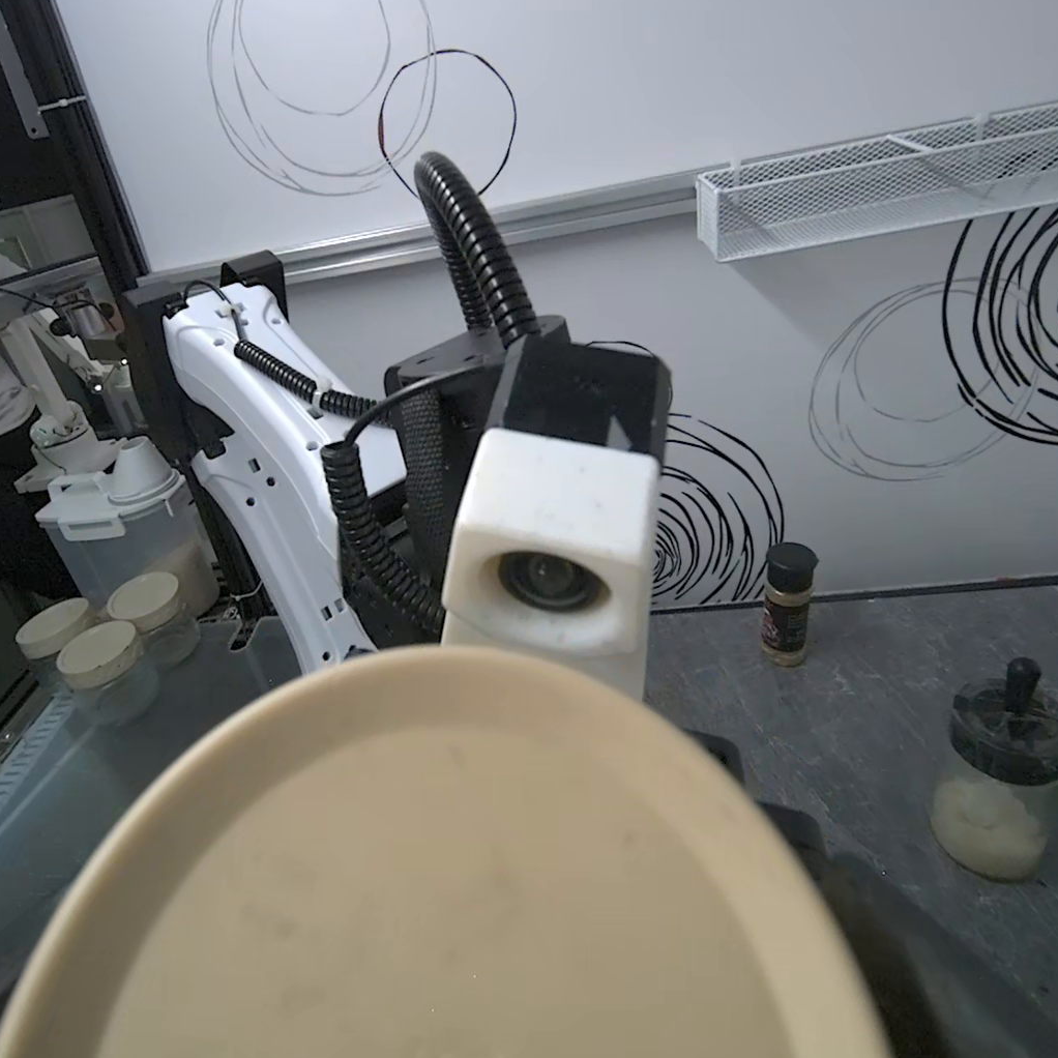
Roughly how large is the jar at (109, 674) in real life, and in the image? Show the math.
True span ≈ 9.9 cm
Edge pixels: (87, 630), (131, 718)
Apparent span = √((131 - 87)² + (718 - 630)²) = 98 px
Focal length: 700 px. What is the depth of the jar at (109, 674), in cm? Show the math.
Depth = focal length · true span / apparent span = 700 · 9.9 / 98 = 70.7 cm
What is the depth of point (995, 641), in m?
0.63
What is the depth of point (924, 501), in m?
0.72
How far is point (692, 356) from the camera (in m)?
0.69
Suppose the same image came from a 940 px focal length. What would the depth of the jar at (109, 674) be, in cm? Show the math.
Depth = focal length · true span / apparent span = 940 · 9.9 / 98 = 95.0 cm
